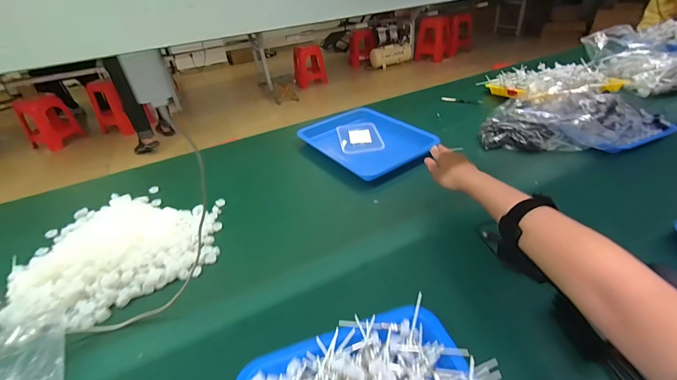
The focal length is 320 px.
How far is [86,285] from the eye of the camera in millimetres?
514

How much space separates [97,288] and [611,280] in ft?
2.204

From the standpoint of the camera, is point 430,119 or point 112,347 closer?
point 112,347

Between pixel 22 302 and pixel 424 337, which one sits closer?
pixel 424 337

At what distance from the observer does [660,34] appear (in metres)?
1.342

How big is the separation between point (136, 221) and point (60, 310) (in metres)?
0.177

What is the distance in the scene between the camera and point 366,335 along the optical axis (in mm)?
399

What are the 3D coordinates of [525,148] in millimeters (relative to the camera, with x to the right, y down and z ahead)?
(468, -105, 804)

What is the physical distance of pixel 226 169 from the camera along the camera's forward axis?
86.0cm

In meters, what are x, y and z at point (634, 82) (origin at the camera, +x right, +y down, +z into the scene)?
(0.939, -0.342, 1.016)

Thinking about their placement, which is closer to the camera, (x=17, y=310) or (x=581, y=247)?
(x=581, y=247)

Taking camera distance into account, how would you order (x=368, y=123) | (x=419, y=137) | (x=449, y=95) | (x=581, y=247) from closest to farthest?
(x=581, y=247) → (x=419, y=137) → (x=368, y=123) → (x=449, y=95)

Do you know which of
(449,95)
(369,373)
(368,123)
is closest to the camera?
(369,373)

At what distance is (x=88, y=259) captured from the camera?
0.537 meters

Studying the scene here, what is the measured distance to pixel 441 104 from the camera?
1.060m

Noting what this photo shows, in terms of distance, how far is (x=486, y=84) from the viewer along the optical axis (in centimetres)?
112.1

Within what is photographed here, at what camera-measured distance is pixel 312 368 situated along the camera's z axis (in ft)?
1.213

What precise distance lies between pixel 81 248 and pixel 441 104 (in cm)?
100.5

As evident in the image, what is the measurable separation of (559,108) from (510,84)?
232mm

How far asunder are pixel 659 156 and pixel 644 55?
32.5cm

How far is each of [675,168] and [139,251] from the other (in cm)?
147.5

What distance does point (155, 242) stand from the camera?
0.577 meters

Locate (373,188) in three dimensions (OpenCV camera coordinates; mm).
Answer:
(78, -3, 723)
